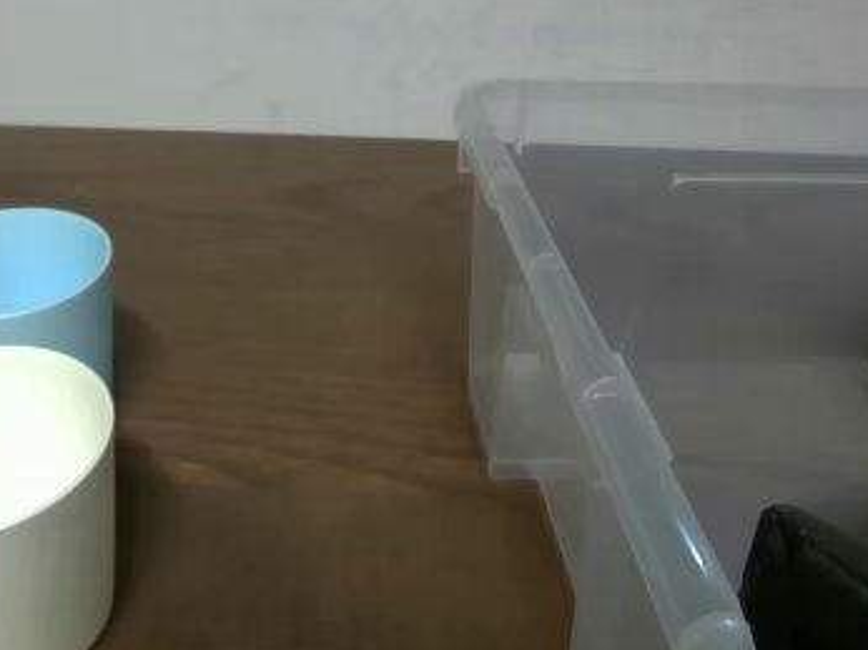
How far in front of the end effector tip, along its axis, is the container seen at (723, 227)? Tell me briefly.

About 25.1 centimetres along the axis.

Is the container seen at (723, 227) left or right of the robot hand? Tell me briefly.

Right, I think.

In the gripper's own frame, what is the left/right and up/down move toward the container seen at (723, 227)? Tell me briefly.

Go 16.4 centimetres right and 6.6 centimetres down.

